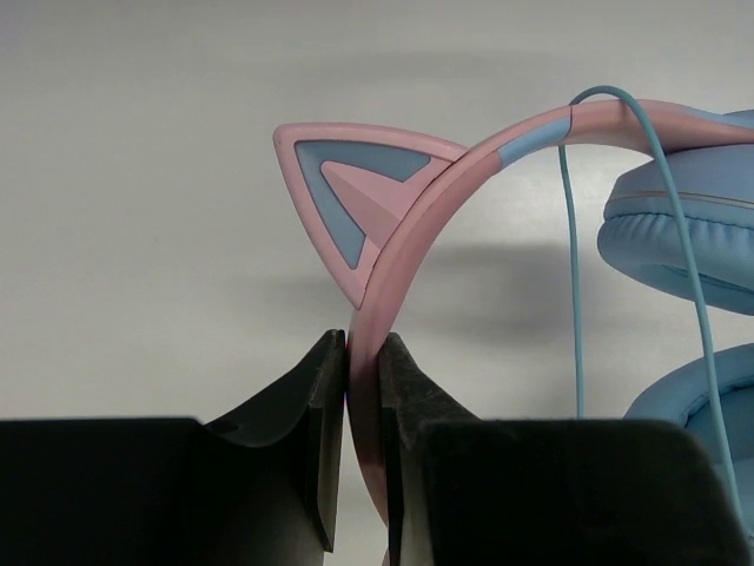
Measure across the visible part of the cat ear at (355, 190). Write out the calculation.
Physical span ~ 4.1 cm
Edge pixels: (274, 134), (400, 221)
Span in the image = sqrt((400 - 274)**2 + (221 - 134)**2) = 153 px
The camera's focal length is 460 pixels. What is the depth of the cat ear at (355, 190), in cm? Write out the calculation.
Distance = focal length * physical span / span in the image = 460 * 4.1 / 153 = 12.3 cm
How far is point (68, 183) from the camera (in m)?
0.34
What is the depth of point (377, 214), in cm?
12.7
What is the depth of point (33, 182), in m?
0.35
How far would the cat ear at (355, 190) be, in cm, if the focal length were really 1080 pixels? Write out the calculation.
Distance = focal length * physical span / span in the image = 1080 * 4.1 / 153 = 28.9 cm
